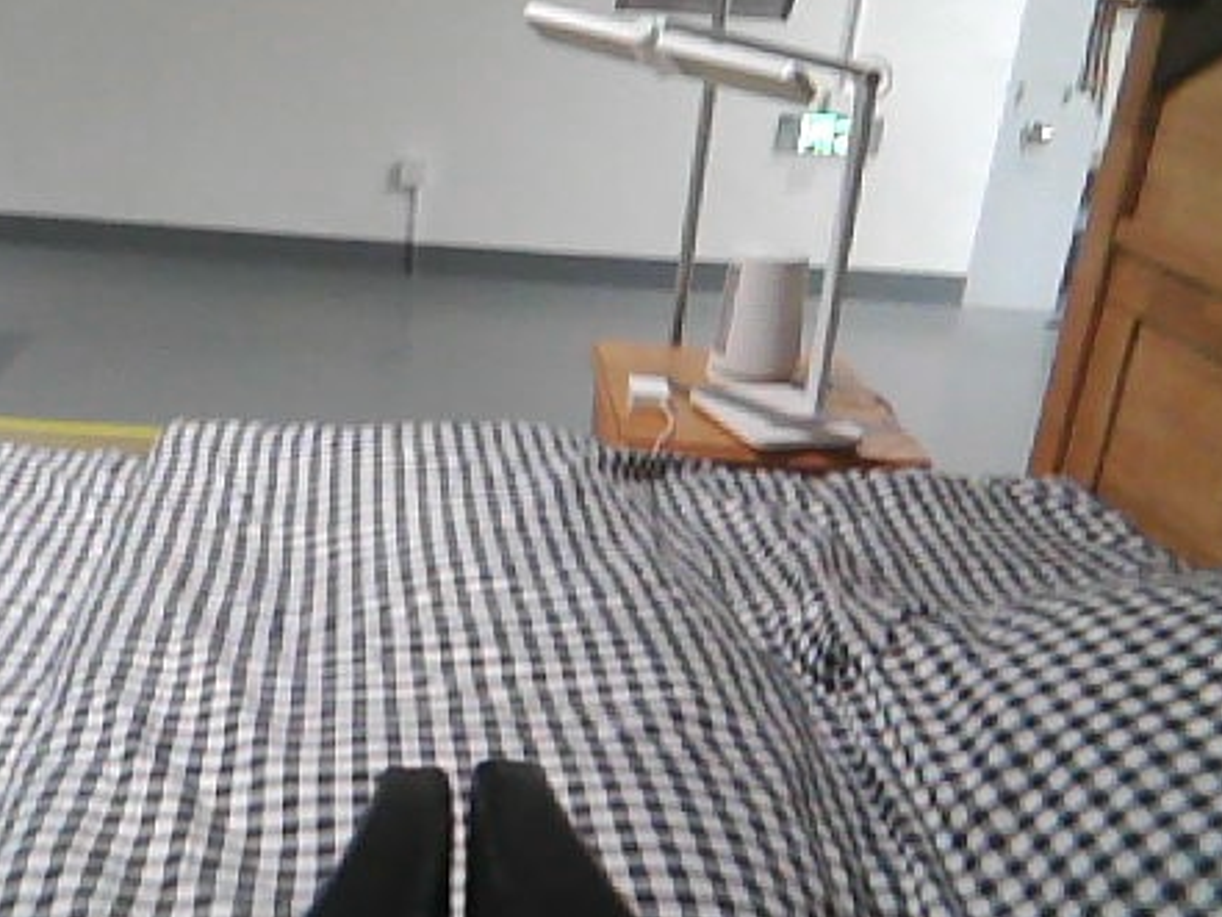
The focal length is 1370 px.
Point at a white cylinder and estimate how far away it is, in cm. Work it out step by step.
Location: (768, 289)
Edge pixels: (753, 379), (765, 258)
Apparent size = sqrt((765 - 753)**2 + (379 - 258)**2) = 122 px
Actual size ~ 17.2 cm
Depth = focal length * actual size / apparent size = 1370 * 17.2 / 122 = 193.1 cm
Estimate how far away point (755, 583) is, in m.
1.215
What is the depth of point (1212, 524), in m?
1.289
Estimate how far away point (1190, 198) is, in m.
1.333
